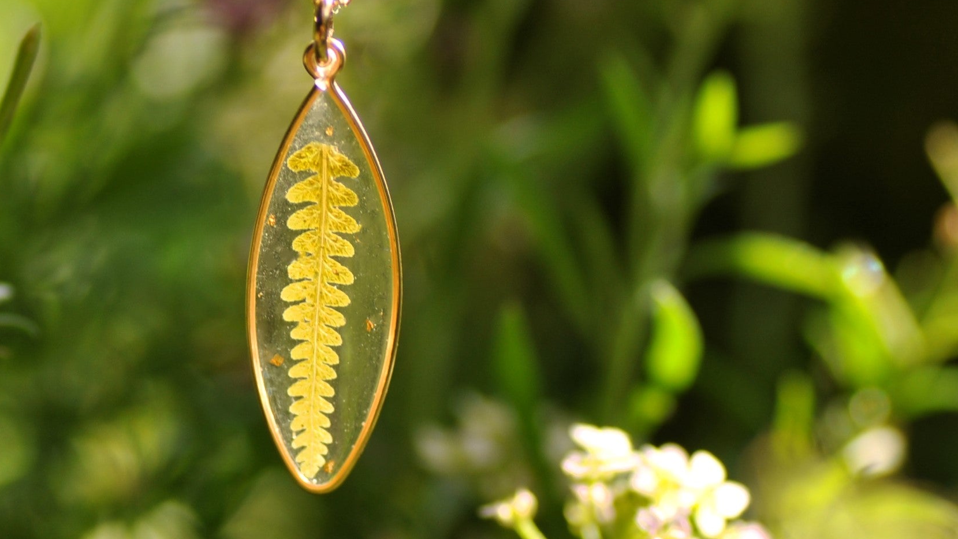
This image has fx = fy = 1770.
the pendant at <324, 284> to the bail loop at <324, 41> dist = 0.02 m.
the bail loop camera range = 0.14 m.
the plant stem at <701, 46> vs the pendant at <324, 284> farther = The plant stem.
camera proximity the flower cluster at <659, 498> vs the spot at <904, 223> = The flower cluster at <659, 498>.
